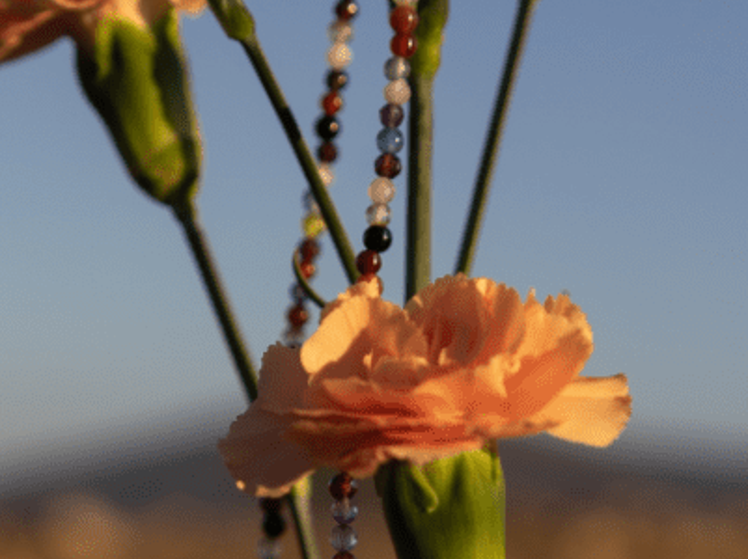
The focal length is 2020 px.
**Question:** Out of the carnation bloom seen at (422, 384) and the green stem seen at (521, 25), which one is the farther away?
**Answer:** green stem

**Question:** How far are the bead string seen at (336, 94) and the carnation bloom seen at (422, 384) from each other? [cm] Number only.
**Answer:** 8.9

**Question:** Report the depth value at the bead string seen at (336, 94). [cm] Number only.
**Answer:** 30.1

**Question:** Depth of the surface at (144, 109) from the viewer? [cm] Number only.
**Answer:** 30.7

**Question:** Guess how far the surface at (398, 341) is from the lens. [cm] Number only.
**Answer:** 22.4

